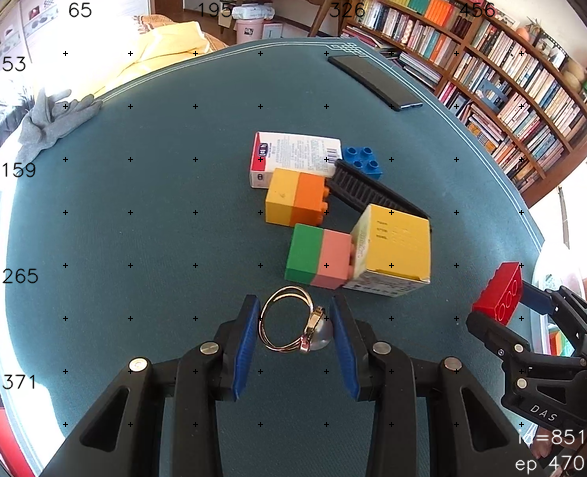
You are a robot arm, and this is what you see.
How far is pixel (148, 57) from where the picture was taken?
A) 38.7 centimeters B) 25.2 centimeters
A) 38.7 centimeters

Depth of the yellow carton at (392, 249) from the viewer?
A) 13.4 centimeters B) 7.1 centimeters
A) 13.4 centimeters

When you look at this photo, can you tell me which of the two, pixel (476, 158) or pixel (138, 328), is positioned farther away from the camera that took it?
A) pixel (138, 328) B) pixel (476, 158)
B) pixel (476, 158)

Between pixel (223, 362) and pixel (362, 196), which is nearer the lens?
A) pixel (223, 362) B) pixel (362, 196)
A) pixel (223, 362)

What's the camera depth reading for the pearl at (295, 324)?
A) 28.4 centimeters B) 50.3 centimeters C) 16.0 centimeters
C) 16.0 centimeters

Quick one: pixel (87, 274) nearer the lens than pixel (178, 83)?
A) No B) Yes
B) Yes

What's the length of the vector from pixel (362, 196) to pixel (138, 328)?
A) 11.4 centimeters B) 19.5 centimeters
B) 19.5 centimeters

